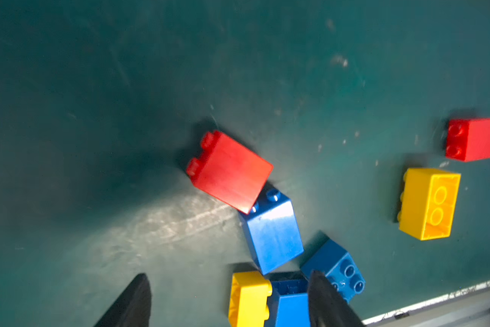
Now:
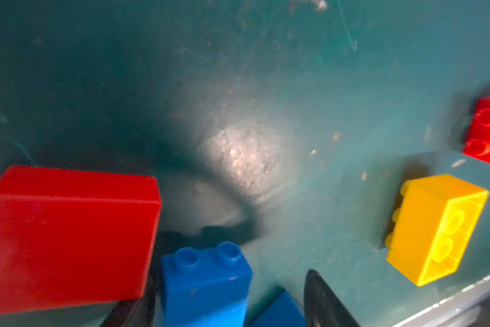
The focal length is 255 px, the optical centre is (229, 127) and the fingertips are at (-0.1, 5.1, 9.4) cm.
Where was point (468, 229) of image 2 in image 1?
[452, 203]
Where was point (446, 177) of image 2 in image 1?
[434, 169]
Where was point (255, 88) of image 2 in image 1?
[298, 103]
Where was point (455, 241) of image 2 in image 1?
[444, 212]
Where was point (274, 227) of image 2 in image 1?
[317, 192]
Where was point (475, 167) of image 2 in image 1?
[455, 166]
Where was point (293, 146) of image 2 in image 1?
[330, 138]
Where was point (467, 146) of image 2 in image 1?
[446, 151]
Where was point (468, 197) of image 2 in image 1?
[446, 176]
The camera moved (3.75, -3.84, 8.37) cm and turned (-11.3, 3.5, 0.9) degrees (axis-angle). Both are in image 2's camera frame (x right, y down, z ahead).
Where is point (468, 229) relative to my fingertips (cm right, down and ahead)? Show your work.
In image 1: (452, 203)
Lens distortion: small
Without the rotation = (452, 203) rotated by (11.3, -3.5, -0.9) degrees = (419, 145)
Parallax in y = 145 − 229 = -84 px
Pixels from centre = 145 − 127 = 18 px
Depth = (focal length × move down − pixels from centre × move ahead) ÷ parallax = (255 × (-3.84) − 18 × 8.37) ÷ (-84) = (-979.2 − 150.66) ÷ (-84) = -1129.86 ÷ (-84) = 13.5 cm
Right of the camera ≈ 12.7 cm
Down from the camera ≈ 5.0 cm
Offset = (right, down, depth) − fingertips = (12.7, 5.0, 13.5) − (-0.1, 5.1, 9.4) = (12.8, -0.1, 4.1) cm
Between the fingers? no
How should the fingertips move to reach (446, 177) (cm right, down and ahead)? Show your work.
In image 1: (434, 169)
Lens distortion: small
Without the rotation = (434, 169) rotated by (11.3, -3.5, -0.9) degrees = (408, 115)
Parallax in y = 115 − 177 = -62 px
Pixels from centre = 115 − 127 = -12 px
Depth = (focal length × move down − pixels from centre × move ahead) ÷ parallax = (255 × (-3.84) − (-12) × 8.37) ÷ (-62) = (-979.2 − (-100.44)) ÷ (-62) = -878.76 ÷ (-62) = 14.2 cm
Right of the camera ≈ 12.1 cm
Down from the camera ≈ 2.6 cm
Offset = (right, down, depth) − fingertips = (12.1, 2.6, 14.2) − (-0.1, 5.1, 9.4) = (12.2, -2.5, 4.8) cm
Between the fingers? no
